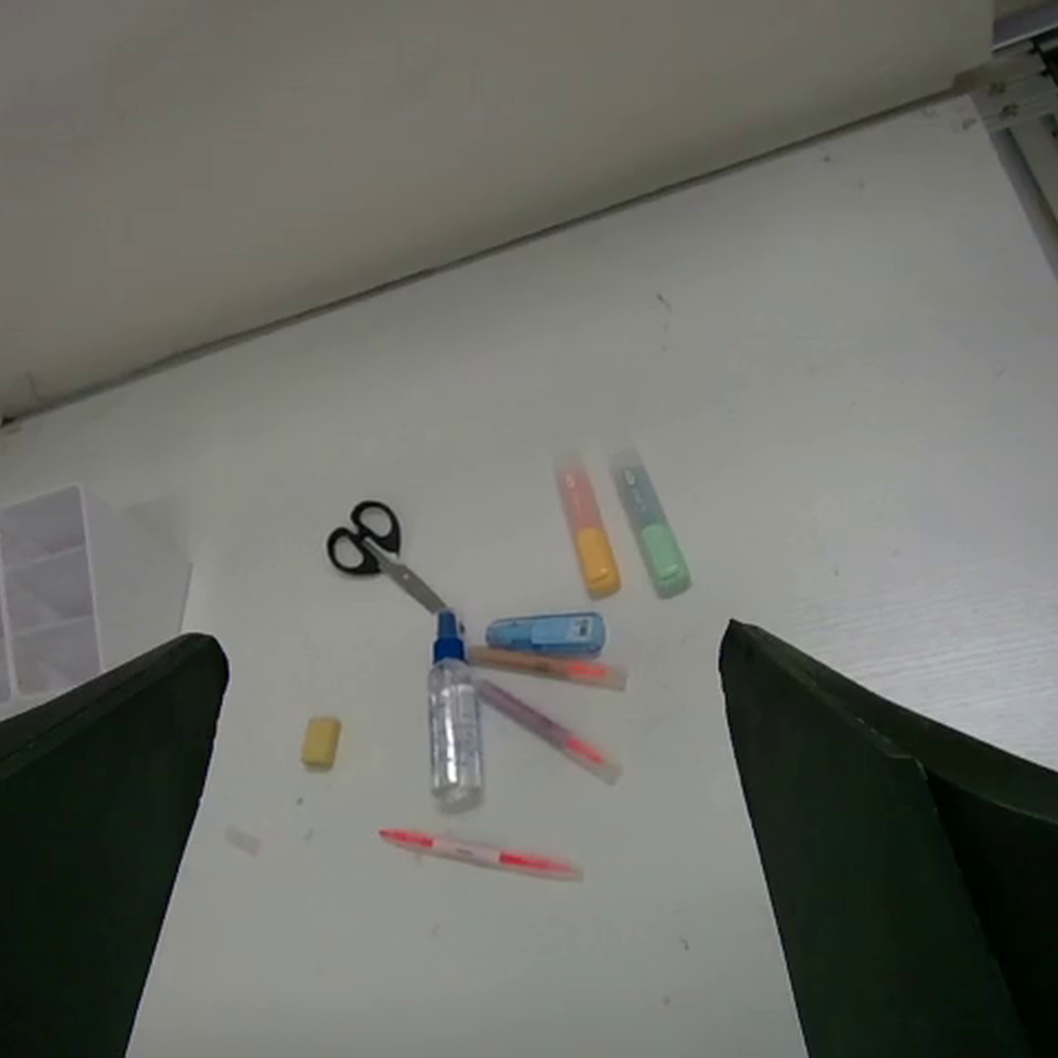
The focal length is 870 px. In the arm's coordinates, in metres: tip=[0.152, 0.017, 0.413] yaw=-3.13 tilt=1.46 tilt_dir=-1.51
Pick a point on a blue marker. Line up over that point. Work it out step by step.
Blue marker: at (547, 633)
Where the gripper would land: (803, 943)
Error right in the picture ~ -0.129 m
Error up in the picture ~ 0.200 m
Picture right, in the arm's axes = (cos(yaw), sin(yaw)) = (cos(-3.13), sin(-3.13)) = (-1.000, -0.012)
Picture up, in the arm's axes = (-sin(yaw), cos(yaw)) = (0.012, -1.000)
Move = error right * picture right + error up * picture up = -0.129 * (-1.000, -0.012) + 0.200 * (0.012, -1.000) = (0.131, -0.198) m
Target = tip + move = (0.152, 0.017) + (0.131, -0.198) = (0.283, -0.181) m
Length of the move = sqrt(0.131**2 + (-0.198)**2) = 0.237 m
Lined up already (within 0.02 m)? 0.237 >= 0.02, so no
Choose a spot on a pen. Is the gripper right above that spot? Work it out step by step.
Pen: at (580, 750)
Where the gripper would land: (803, 943)
Error right in the picture ~ -0.114 m
Error up in the picture ~ 0.119 m
Picture right, in the arm's axes = (cos(yaw), sin(yaw)) = (cos(-3.13), sin(-3.13)) = (-1.000, -0.012)
Picture up, in the arm's axes = (-sin(yaw), cos(yaw)) = (0.012, -1.000)
Move = error right * picture right + error up * picture up = -0.114 * (-1.000, -0.012) + 0.119 * (0.012, -1.000) = (0.115, -0.118) m
Target = tip + move = (0.152, 0.017) + (0.115, -0.118) = (0.267, -0.101) m
Length of the move = sqrt(0.115**2 + (-0.118)**2) = 0.165 m
Lined up (within 0.02 m)? 0.165 >= 0.02, so no
